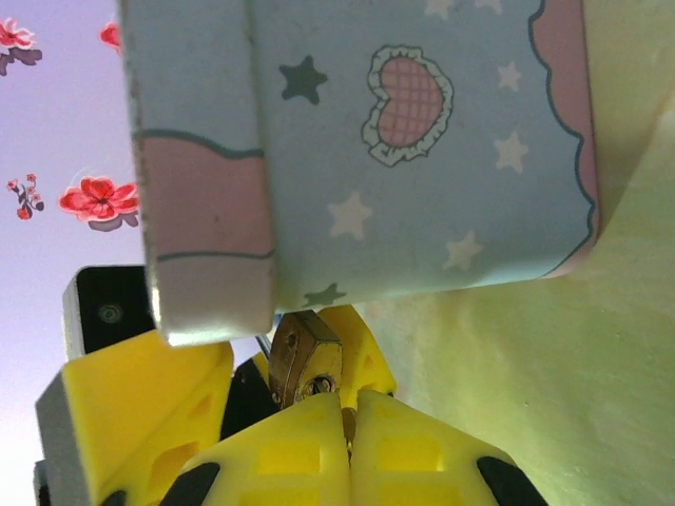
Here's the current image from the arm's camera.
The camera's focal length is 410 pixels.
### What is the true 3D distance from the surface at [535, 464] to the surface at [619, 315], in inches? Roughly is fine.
about 2 inches

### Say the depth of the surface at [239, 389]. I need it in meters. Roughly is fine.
about 0.17 meters

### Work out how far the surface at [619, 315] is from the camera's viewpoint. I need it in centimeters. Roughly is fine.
about 7 centimeters

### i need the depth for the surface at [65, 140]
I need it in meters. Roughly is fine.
about 0.64 meters

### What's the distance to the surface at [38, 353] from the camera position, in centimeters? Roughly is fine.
about 62 centimeters

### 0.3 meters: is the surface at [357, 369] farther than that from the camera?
no

